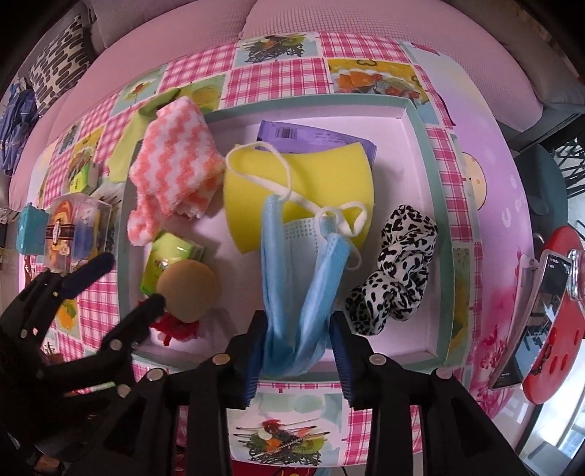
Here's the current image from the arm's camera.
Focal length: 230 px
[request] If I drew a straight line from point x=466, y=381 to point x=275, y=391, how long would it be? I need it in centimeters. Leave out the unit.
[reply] 19.8
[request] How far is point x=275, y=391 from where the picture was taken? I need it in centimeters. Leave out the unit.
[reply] 17.8
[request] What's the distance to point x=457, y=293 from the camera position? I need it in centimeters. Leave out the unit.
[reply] 16.3
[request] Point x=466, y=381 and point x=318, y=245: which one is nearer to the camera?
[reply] point x=318, y=245
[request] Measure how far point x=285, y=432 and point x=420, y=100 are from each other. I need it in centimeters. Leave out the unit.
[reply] 37.9
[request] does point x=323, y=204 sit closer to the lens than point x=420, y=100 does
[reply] yes
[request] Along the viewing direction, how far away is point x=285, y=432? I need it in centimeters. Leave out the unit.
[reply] 16.9
